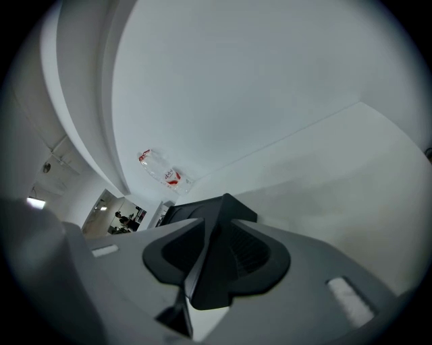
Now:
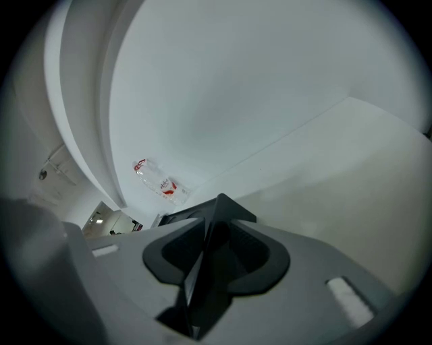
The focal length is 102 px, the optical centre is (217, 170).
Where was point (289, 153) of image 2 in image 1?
[295, 152]
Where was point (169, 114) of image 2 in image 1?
[174, 105]
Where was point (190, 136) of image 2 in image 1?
[195, 128]
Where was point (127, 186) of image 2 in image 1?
[131, 175]
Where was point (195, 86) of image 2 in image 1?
[201, 77]
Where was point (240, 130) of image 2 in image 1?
[247, 124]
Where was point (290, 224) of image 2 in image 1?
[288, 223]
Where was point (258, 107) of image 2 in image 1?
[266, 102]
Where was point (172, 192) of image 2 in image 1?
[176, 182]
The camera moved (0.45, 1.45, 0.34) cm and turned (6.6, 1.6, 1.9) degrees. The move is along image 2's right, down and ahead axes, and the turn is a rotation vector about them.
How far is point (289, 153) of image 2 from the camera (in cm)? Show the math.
In image 1: (295, 152)
Lens distortion: too large to triangulate
Depth ≈ 18.3 cm
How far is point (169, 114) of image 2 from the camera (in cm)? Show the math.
In image 1: (174, 105)
Lens distortion: too large to triangulate
Depth ≈ 25.8 cm
